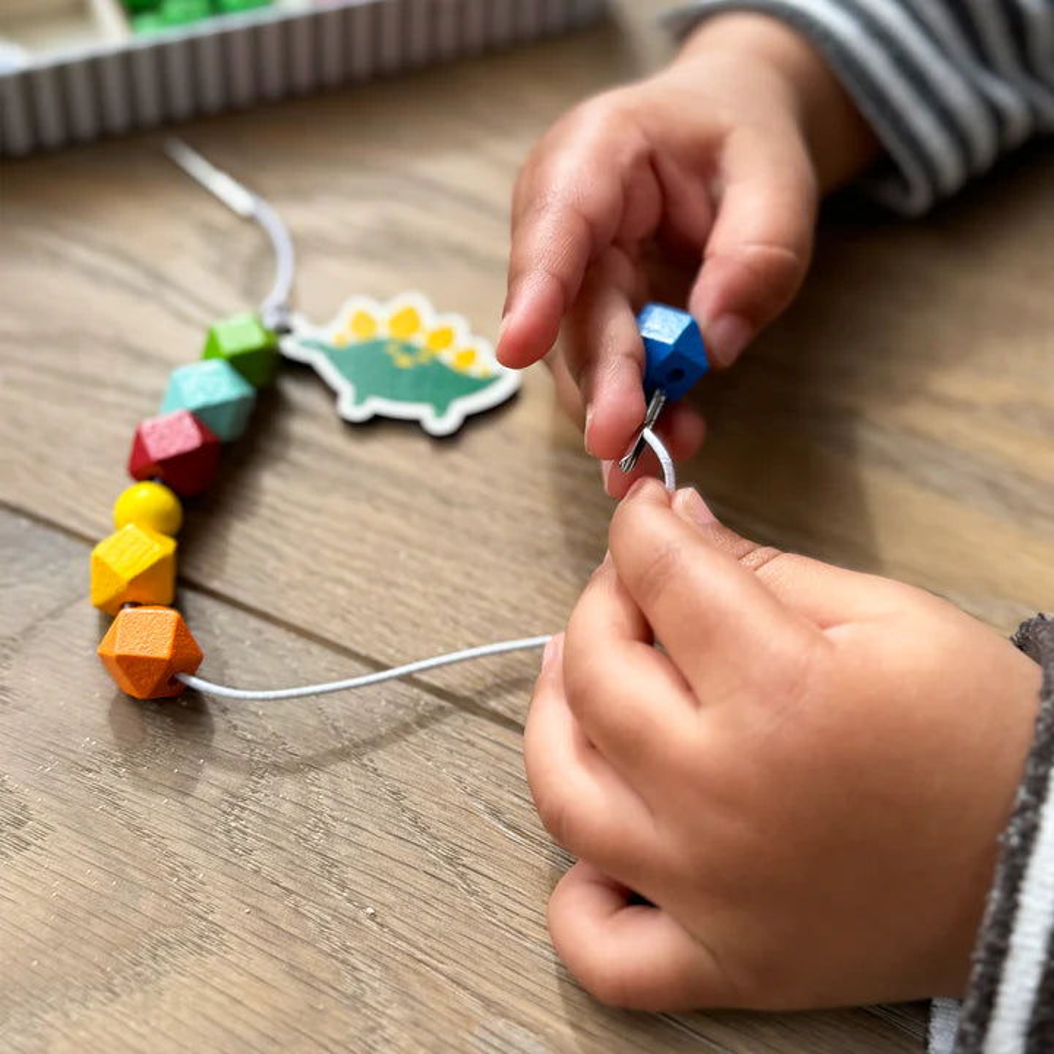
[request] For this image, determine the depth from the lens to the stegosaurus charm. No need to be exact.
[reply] Approx. 0.34 m.
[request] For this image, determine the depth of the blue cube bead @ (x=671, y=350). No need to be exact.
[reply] Approx. 0.30 m.
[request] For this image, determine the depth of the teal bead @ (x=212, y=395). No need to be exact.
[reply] Approx. 0.32 m.
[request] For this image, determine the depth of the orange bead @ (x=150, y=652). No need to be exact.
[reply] Approx. 0.29 m.
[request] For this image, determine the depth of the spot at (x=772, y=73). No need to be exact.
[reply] Approx. 0.35 m.
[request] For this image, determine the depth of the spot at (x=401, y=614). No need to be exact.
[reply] Approx. 0.31 m.
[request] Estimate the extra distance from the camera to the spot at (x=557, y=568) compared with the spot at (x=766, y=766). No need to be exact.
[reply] Approx. 0.06 m.
